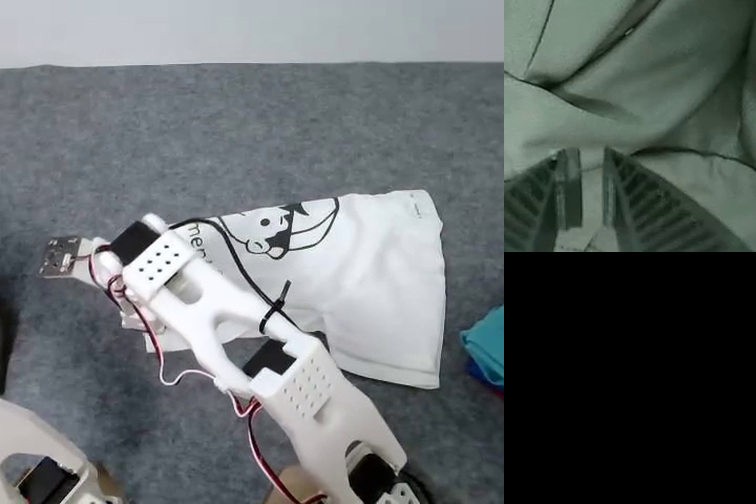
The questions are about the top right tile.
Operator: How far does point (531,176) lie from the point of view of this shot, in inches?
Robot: Around 5 in.
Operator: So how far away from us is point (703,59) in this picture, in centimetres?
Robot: Depth: 17 cm.
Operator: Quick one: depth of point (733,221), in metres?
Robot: About 0.20 m from the camera.
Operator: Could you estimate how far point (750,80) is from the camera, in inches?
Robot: The depth is 7 in.
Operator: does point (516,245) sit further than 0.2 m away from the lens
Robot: nope
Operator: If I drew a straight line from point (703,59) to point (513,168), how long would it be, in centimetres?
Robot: The distance is about 8 cm.
